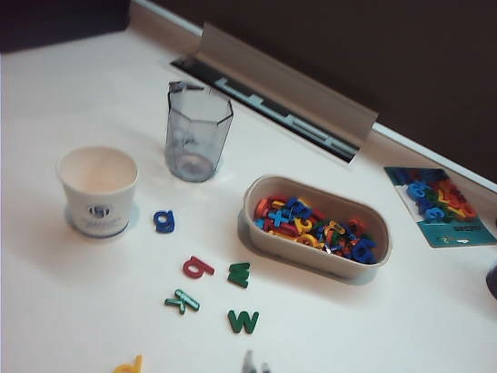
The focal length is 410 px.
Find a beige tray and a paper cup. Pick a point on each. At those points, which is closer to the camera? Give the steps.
Beige tray: at (338, 208), depth ≈ 55.6 cm
Paper cup: at (97, 175), depth ≈ 45.2 cm
Depths: 45.2 < 55.6
Closer: paper cup
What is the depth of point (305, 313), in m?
0.466
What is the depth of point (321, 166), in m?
0.665
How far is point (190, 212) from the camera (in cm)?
52.2
